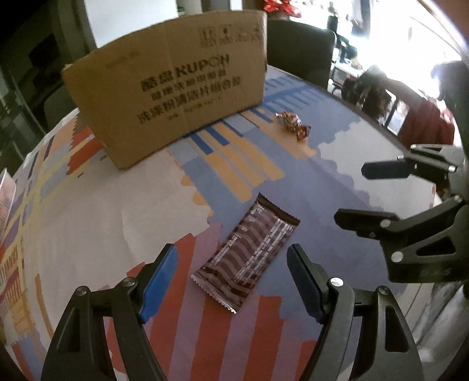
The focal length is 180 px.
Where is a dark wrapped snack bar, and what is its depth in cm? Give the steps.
Pixel: (248, 255)
Opposite edges: (226, 239), (267, 267)
Size in the image = √((267 - 226)² + (267 - 239)²) = 50 px
Real size ≈ 4.1 cm
Distance from the camera = focal length · real size / size in the image = 180 · 4.1 / 50 = 14.8 cm
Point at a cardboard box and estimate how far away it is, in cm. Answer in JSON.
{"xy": [175, 88], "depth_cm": 15.7}
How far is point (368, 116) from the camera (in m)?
0.24
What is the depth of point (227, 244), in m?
0.14
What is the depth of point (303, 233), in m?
0.15
